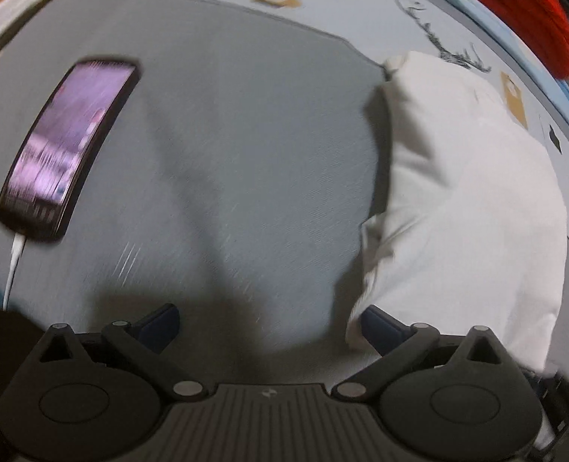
Question: Say whether point x=459, y=170 sits closer to the lens than point x=236, y=11 does. Return a boolean.
Answer: true

Question: Say whether point x=129, y=156 sits closer to the lens than point x=347, y=111 does. Return a boolean.
Answer: true

Question: Say whether point x=461, y=355 sits closer to the lens than point x=328, y=188 does. Return a boolean.
Answer: true

Question: What's the z-distance of point x=484, y=170 from the camera? A rough figure will do.
Answer: 179 millimeters

